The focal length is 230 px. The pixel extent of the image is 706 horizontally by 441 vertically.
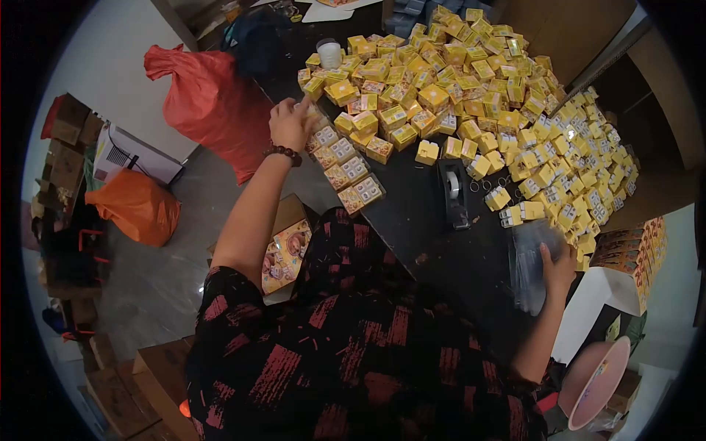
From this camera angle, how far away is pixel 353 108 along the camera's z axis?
1.550 ft

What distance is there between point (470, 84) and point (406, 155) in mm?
230

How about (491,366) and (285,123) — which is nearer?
(491,366)

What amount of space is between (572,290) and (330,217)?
0.71 m

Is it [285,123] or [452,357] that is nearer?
[452,357]

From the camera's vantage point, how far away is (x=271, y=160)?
372mm

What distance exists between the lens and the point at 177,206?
3.792 ft

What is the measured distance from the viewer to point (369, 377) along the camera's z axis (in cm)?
20.5

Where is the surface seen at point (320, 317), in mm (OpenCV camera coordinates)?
(-59, 120, 256)

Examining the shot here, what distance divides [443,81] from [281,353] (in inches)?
21.66

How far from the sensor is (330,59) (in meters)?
0.48

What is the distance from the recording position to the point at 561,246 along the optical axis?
1.183 ft

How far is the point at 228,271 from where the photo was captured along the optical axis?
27.1 cm

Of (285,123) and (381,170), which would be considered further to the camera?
(381,170)

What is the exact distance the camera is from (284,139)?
383 millimetres

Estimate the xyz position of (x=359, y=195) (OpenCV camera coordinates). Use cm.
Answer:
(-1.8, -4.8, 45.0)

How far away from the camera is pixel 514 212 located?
0.44 metres

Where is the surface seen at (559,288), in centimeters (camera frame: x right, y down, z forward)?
(37.0, 13.3, 30.4)

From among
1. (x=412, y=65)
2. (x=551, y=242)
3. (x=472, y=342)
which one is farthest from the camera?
(x=412, y=65)

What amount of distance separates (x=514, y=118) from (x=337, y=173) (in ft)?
1.37

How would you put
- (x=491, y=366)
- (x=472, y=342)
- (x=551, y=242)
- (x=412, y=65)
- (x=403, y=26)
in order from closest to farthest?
(x=491, y=366) < (x=472, y=342) < (x=551, y=242) < (x=412, y=65) < (x=403, y=26)

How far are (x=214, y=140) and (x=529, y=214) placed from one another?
1.15 meters

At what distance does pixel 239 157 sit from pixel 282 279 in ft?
2.10
